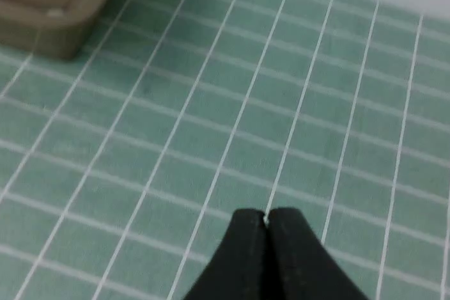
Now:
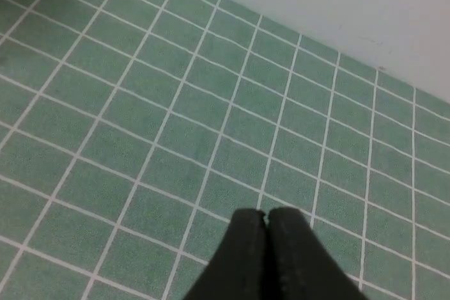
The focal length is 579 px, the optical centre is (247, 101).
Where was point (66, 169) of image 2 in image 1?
[212, 181]
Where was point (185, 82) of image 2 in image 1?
[308, 85]
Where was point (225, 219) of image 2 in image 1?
[360, 214]
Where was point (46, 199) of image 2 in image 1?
[199, 209]
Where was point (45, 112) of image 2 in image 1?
[188, 132]
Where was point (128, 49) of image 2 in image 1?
[252, 60]
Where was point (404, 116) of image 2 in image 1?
out of view
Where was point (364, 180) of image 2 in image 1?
out of view
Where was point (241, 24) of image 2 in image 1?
[357, 16]
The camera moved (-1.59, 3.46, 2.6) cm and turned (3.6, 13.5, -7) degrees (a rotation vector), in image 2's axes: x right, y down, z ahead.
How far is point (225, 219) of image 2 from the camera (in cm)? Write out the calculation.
Match in image 1: (360, 214)
Lens distortion: small
Without the rotation = (360, 214) rotated by (-3.6, -13.5, 7) degrees = (206, 255)
Disparity in y = 255 - 219 = 36 px
Pixels from centre = 255 - 101 = 154 px
Depth = (focal length · move down - pixels from centre · move ahead) / disparity = (579 · 3.46 - 154 · 2.6) / 36 = (2003.34 - 400.4) / 36 = 1602.94 / 36 = 44.5 cm
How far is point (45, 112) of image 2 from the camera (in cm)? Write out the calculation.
Match in image 1: (188, 132)
Lens distortion: small
Without the rotation = (188, 132) rotated by (-3.6, -13.5, 7) degrees = (38, 155)
Disparity in y = 155 - 112 = 43 px
Pixels from centre = 155 - 101 = 54 px
Depth = (focal length · move down - pixels from centre · move ahead) / disparity = (579 · 3.46 - 54 · 2.6) / 43 = (2003.34 - 140.4) / 43 = 1862.94 / 43 = 43.3 cm
